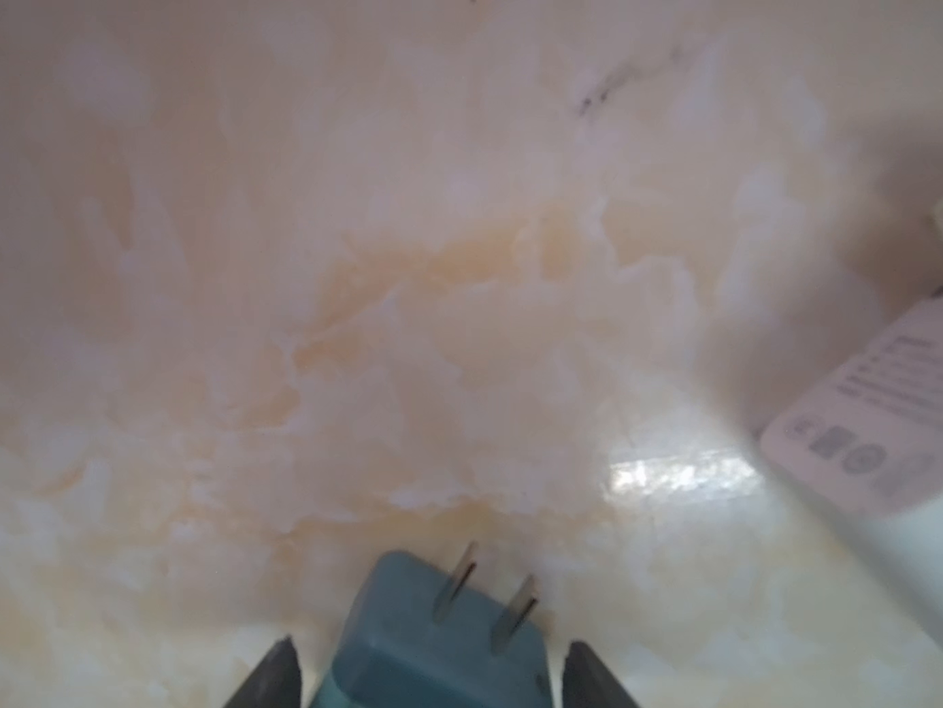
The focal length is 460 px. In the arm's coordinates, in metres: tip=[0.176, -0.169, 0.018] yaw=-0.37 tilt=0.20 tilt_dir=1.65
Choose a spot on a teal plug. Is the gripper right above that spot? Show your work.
Teal plug: pixel (432, 699)
Where the gripper would land: (429, 666)
Offset right in the image ≈ 0.002 m
Offset up in the image ≈ 0.006 m (as if seen from straight overhead; perspective puts the point's pixel below the landing spot)
Image right, in the arm's axes = (cos(yaw), sin(yaw)) = (cos(-0.37), sin(-0.37)) = (0.932, -0.362)
Image up, in the arm's axes = (-sin(yaw), cos(yaw)) = (0.362, 0.932)
Move = offset right * image right + offset up * image up = 0.002 * (0.932, -0.362) + 0.006 * (0.362, 0.932) = (0.004, 0.005) m
New position = tip + move = (0.176, -0.169) + (0.004, 0.005) = (0.180, -0.164) m
Distance to move = sqrt(0.004^2 + 0.005^2) = 0.006 m
Lined up (within 0.02 m)? 0.006 < 0.02, so yes
